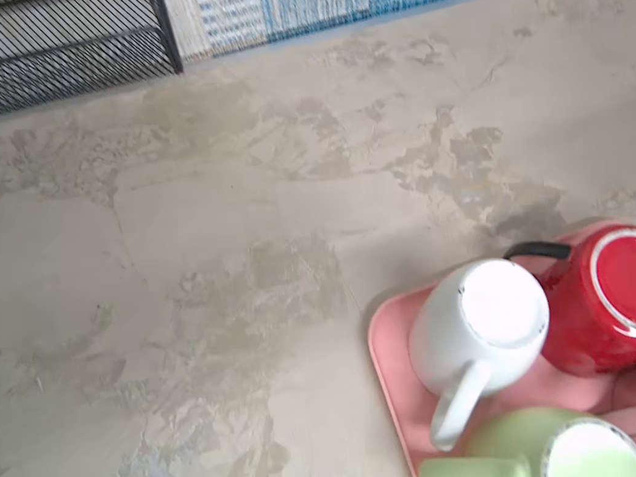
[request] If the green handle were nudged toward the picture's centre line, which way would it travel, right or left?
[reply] left
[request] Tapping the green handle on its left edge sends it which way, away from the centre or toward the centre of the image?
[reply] away from the centre
